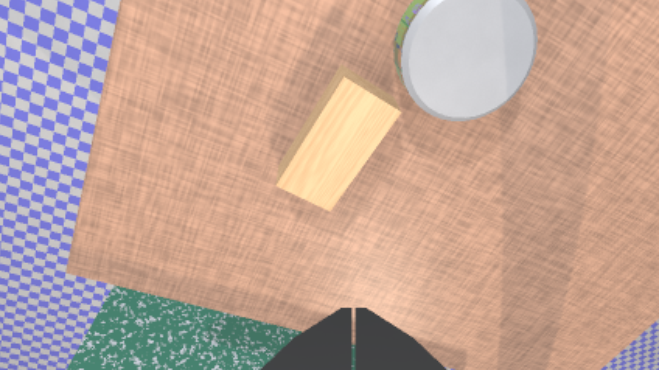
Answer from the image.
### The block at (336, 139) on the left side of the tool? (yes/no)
yes

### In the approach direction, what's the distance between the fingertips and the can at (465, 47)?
12.5 cm from the fingertips.

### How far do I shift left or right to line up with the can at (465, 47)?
Something like 6.7 cm to the right.

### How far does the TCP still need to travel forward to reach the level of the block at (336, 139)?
Something like 13.6 cm.

